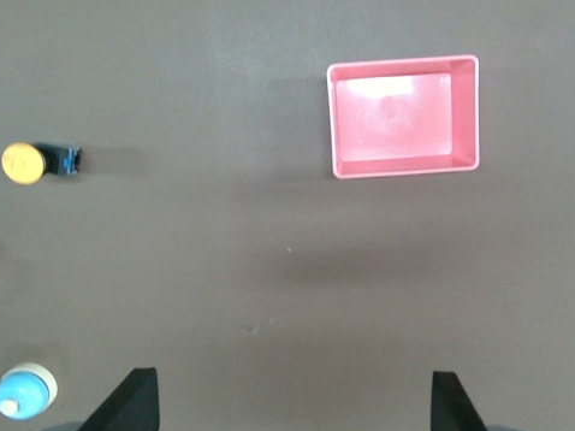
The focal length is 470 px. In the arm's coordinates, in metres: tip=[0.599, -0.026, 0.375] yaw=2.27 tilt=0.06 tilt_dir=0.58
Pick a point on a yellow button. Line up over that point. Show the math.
Yellow button: pixel (23, 164)
Spot straight below the gripper: (320, 208)
Error right in the picture ≈ -0.286 m
Error up in the picture ≈ 0.059 m
Picture right, in the arm's axes = (cos(yaw), sin(yaw)) = (cos(2.27), sin(2.27)) = (-0.644, 0.765)
Picture up, in the arm's axes = (-sin(yaw), cos(yaw)) = (-0.765, -0.644)
Move = error right × picture right + error up × picture up = -0.286 × (-0.644, 0.765) + 0.059 × (-0.765, -0.644) = (0.139, -0.257) m
Target = tip + move = (0.599, -0.026) + (0.139, -0.257) = (0.738, -0.283) m
Distance to move = √(0.139² + (-0.257)²) = 0.292 m
Lined up before the move (within 0.02 m)? 0.292 ≥ 0.02, so no
